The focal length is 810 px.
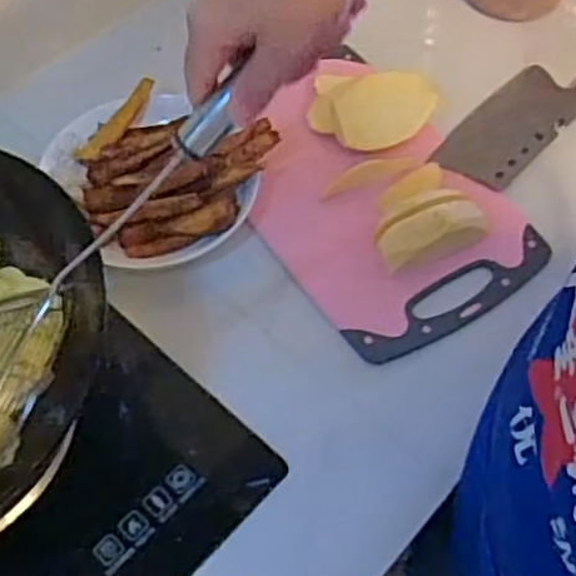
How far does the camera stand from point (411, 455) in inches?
25.36

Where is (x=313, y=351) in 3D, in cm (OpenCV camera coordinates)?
(2.2, 5.3, 68.9)

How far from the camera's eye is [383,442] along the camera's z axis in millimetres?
650

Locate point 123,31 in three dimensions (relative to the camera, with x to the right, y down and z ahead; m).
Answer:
(-0.180, -0.280, 0.877)

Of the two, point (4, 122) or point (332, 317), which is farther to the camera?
point (4, 122)

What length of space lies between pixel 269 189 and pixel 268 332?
0.152m

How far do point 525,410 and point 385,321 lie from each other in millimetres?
293

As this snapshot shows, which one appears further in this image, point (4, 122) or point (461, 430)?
point (4, 122)

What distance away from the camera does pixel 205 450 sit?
64.5 centimetres

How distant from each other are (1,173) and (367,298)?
31.7cm

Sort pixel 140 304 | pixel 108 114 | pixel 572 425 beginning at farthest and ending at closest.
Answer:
pixel 108 114 → pixel 140 304 → pixel 572 425

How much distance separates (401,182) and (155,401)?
29.9cm

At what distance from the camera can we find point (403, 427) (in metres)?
0.655

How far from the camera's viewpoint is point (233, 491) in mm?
626

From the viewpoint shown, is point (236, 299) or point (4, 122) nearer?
point (236, 299)

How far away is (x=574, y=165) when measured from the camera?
0.796m

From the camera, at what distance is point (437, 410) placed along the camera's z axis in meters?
0.662

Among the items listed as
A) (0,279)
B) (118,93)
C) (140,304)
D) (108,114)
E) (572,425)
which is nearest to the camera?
(572,425)

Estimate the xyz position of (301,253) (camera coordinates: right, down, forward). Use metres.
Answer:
(0.012, -0.032, 0.741)

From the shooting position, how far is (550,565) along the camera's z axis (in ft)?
1.399

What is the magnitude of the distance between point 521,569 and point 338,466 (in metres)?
0.192

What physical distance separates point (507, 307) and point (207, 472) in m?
0.290

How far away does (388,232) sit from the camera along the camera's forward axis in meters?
0.711
